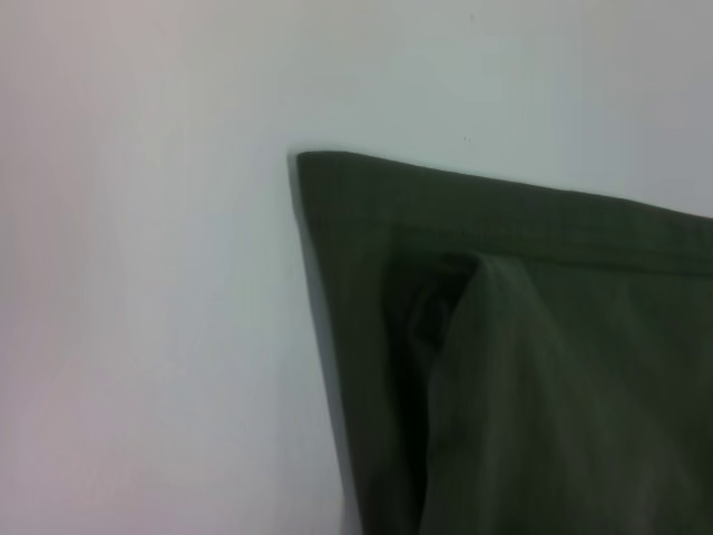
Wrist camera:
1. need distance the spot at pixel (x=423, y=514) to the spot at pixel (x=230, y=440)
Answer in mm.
My estimate is 63 mm.
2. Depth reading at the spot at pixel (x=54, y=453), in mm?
Looks like 151 mm.
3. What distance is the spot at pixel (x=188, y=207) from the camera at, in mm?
It's 175 mm away.
